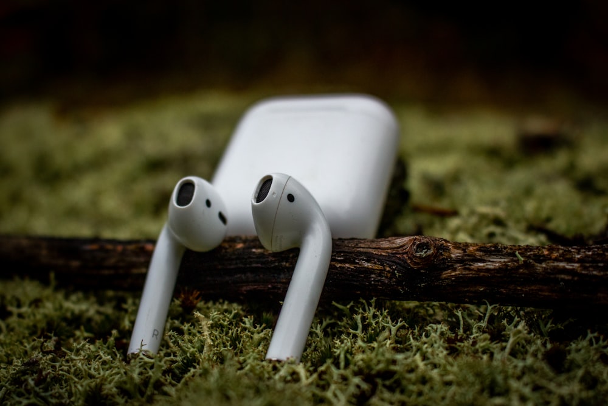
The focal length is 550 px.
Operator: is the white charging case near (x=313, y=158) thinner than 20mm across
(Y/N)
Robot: N.
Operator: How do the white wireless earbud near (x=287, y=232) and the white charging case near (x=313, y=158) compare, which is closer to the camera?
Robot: The white wireless earbud.
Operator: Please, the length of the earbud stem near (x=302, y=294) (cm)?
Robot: 2.9cm.
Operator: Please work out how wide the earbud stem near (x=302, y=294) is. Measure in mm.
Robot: 6mm.
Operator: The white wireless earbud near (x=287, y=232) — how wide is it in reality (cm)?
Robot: 1.4cm.
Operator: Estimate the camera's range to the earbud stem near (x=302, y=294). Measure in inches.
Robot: 4.4in.
